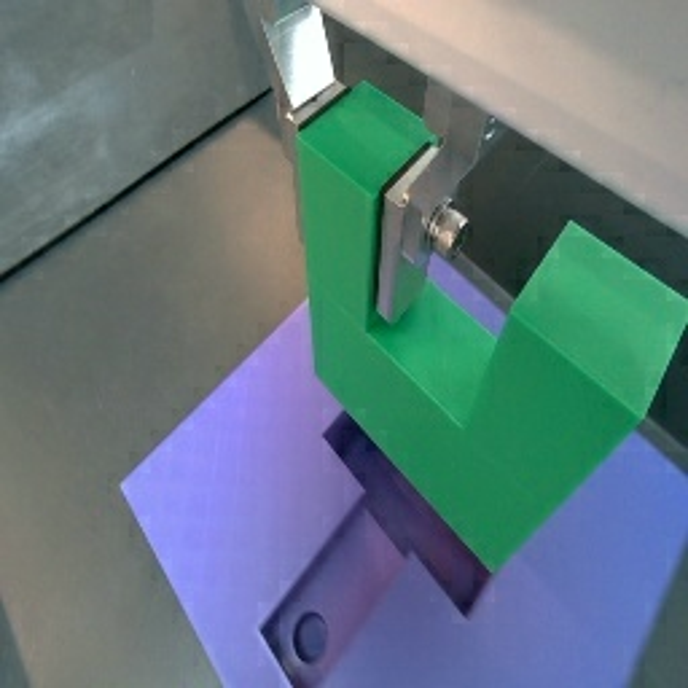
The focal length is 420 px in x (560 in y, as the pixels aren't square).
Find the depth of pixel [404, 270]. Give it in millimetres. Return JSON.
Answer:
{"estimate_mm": 128}
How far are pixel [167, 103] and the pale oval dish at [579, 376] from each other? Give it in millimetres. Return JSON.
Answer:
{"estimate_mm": null}
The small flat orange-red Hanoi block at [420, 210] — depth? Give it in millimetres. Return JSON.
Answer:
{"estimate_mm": null}
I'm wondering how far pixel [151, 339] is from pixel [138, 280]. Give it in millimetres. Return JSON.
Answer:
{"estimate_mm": 52}
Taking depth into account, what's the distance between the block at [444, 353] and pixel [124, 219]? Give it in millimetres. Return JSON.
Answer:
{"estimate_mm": 358}
